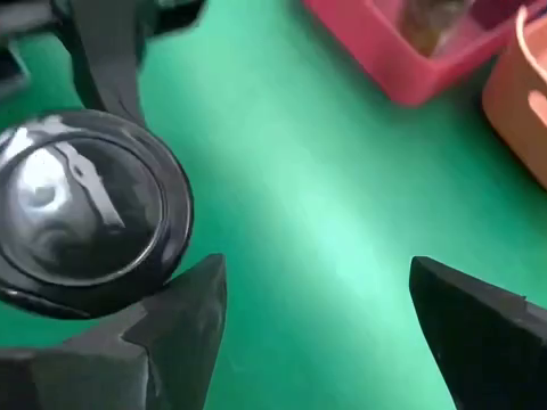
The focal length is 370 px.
### Out of point [386, 240] and point [166, 211], which is closer in?
Point [166, 211]

### Could you tell me how far apart the cap seen at [71, 229] and point [166, 211] really are?
Roughly 1.9cm

### Along the viewing direction, how far away is point [388, 287]?
Roughly 26.2cm

